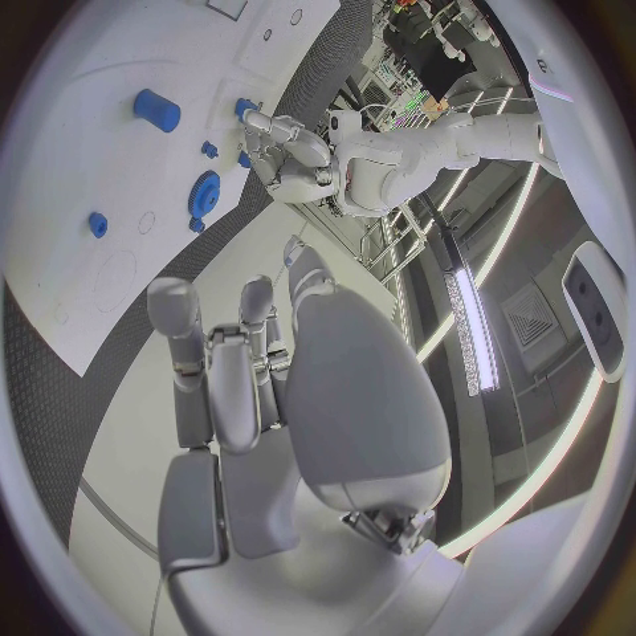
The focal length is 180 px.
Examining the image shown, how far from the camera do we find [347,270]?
1.211m

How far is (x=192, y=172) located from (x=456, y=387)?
9.342 ft

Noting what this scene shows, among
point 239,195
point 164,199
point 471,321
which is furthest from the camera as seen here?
point 471,321

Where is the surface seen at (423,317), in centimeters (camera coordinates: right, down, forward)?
(167.0, -1.4, 239.1)

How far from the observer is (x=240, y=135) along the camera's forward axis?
21.2cm

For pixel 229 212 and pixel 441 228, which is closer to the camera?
pixel 229 212

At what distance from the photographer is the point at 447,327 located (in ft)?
4.675

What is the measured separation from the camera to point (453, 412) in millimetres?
1834

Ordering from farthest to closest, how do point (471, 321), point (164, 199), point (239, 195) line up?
point (471, 321)
point (239, 195)
point (164, 199)

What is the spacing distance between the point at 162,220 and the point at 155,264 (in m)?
0.062

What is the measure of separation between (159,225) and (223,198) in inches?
6.31

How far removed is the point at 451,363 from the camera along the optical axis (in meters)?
2.010

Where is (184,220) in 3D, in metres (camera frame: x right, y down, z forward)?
(-0.194, -0.120, 0.218)

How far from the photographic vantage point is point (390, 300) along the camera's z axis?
4.364 feet

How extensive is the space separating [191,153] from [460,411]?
2877 millimetres

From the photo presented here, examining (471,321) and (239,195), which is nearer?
(239,195)

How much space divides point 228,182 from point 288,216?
0.993 meters

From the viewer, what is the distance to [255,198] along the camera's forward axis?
0.481m

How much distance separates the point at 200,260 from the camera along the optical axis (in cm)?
37.3

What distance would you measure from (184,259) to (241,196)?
193 mm

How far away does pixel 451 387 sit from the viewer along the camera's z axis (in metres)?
1.953

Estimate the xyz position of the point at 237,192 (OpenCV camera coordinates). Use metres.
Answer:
(-0.165, -0.224, 0.341)

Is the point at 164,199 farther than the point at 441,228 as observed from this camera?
No
